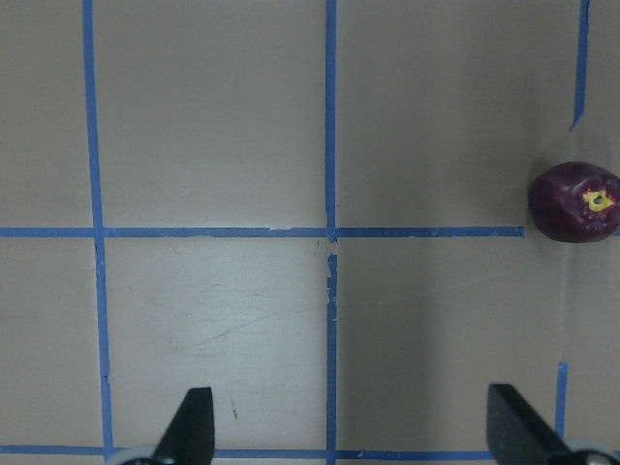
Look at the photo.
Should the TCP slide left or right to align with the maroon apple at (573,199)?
Right.
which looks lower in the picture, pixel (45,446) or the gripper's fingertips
Pixel (45,446).
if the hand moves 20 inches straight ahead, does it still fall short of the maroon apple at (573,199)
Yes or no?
No.
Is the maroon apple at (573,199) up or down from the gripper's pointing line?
Up.
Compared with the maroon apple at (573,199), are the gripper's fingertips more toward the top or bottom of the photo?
Bottom.
